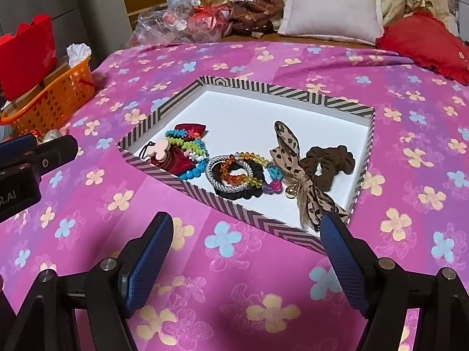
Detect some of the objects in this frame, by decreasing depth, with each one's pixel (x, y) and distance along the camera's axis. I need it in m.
1. dark red pouch: [176, 163]; 0.304 m
2. beaded bracelet: [257, 169]; 0.289 m
3. beaded bracelet: [219, 185]; 0.267 m
4. brown scrunchie: [333, 160]; 0.258 m
5. striped shallow box: [301, 237]; 0.205 m

